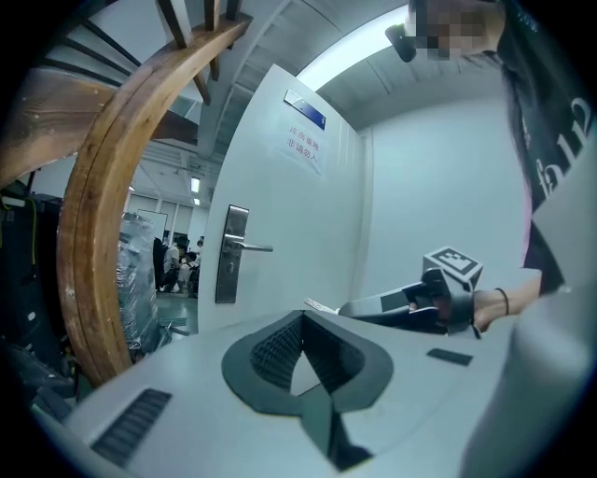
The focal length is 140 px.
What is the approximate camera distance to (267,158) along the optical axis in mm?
518

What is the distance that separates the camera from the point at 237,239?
46.1cm

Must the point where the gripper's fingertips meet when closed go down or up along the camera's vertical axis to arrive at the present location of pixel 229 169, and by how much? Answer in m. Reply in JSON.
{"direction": "up", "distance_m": 0.299}

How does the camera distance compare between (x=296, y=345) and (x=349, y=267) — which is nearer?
(x=296, y=345)

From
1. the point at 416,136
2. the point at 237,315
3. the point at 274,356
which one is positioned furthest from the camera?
the point at 416,136

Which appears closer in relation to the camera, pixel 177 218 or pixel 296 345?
pixel 296 345

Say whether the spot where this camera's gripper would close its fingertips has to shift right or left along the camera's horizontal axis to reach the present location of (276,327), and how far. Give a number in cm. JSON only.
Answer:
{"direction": "left", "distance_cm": 2.3}

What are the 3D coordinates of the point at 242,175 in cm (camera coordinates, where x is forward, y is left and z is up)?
(46.4, 21.0, 23.0)

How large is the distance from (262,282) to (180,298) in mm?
2315

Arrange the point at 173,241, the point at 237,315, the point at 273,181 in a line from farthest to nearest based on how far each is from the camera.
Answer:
the point at 173,241 → the point at 273,181 → the point at 237,315

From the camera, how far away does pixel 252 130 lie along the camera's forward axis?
46.7 cm

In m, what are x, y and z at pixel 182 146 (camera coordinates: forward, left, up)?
(1.628, 1.903, 1.512)

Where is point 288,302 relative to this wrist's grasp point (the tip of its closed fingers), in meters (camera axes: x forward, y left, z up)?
(0.502, 0.060, -0.233)

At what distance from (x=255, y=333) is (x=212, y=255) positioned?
0.437m

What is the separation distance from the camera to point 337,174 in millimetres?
786

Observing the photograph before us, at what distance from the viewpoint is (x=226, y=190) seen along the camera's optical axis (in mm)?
435

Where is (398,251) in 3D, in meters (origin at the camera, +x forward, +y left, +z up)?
(0.759, -0.604, -0.075)

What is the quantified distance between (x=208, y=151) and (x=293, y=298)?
2.695 metres

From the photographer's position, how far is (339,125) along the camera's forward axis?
79.7 centimetres

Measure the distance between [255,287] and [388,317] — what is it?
1.581 ft

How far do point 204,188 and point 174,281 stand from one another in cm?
265.7

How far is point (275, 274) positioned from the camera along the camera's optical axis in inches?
22.37

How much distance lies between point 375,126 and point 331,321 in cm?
147.0

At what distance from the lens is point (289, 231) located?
23.69 inches

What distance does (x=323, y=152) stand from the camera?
710 millimetres

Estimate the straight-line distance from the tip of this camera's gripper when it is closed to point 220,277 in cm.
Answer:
43.1

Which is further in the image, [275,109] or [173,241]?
[173,241]
